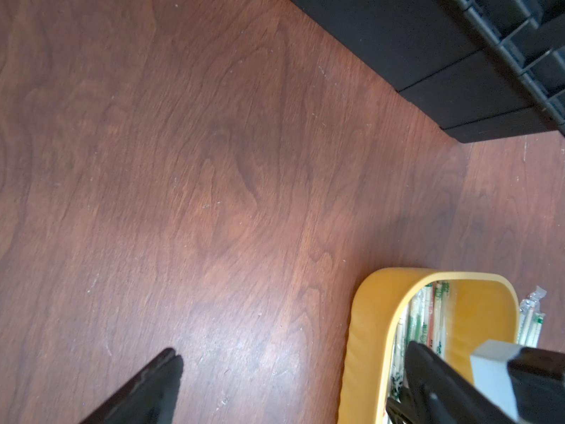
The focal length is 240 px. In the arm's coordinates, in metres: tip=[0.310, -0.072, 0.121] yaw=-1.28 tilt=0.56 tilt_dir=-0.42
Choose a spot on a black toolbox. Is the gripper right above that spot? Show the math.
Black toolbox: pixel (472, 50)
Where the gripper would land: (247, 273)
Offset right in the picture ≈ 0.138 m
Offset up in the picture ≈ 0.150 m
Picture right, in the arm's axes = (cos(yaw), sin(yaw)) = (cos(-1.28), sin(-1.28)) = (0.287, -0.958)
Picture up, in the arm's axes = (-sin(yaw), cos(yaw)) = (0.958, 0.287)
Move = offset right × picture right + offset up × picture up = 0.138 × (0.287, -0.958) + 0.150 × (0.958, 0.287) = (0.183, -0.089) m
Target = tip + move = (0.310, -0.072) + (0.183, -0.089) = (0.493, -0.161) m
Length of the move = √(0.183² + (-0.089)²) = 0.203 m
Lined up (within 0.02 m)? 0.203 ≥ 0.02, so no
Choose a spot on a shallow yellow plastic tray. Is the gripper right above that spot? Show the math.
Shallow yellow plastic tray: pixel (483, 311)
Where the gripper would land: (247, 273)
Offset right in the picture ≈ 0.238 m
Offset up in the picture ≈ -0.053 m
Picture right, in the arm's axes = (cos(yaw), sin(yaw)) = (cos(-1.28), sin(-1.28)) = (0.287, -0.958)
Picture up, in the arm's axes = (-sin(yaw), cos(yaw)) = (0.958, 0.287)
Move = offset right × picture right + offset up × picture up = 0.238 × (0.287, -0.958) + (-0.053) × (0.958, 0.287) = (0.018, -0.243) m
Target = tip + move = (0.310, -0.072) + (0.018, -0.243) = (0.328, -0.315) m
Length of the move = √(0.018² + (-0.243)²) = 0.244 m
Lined up (within 0.02 m)? 0.244 ≥ 0.02, so no
